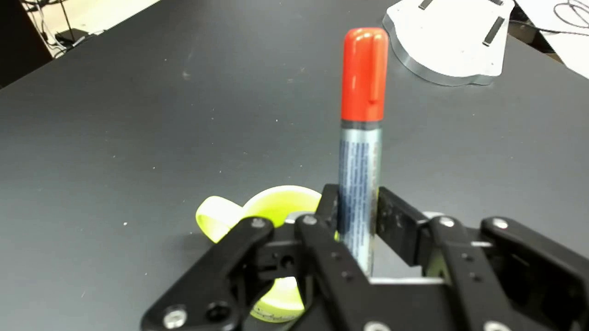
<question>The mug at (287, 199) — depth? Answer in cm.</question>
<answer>25.4 centimetres</answer>
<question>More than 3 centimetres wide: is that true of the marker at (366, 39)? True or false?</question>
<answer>False</answer>
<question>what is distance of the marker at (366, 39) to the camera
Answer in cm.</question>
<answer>13.6 centimetres</answer>
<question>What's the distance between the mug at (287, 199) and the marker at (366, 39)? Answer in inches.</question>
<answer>5.7 inches</answer>
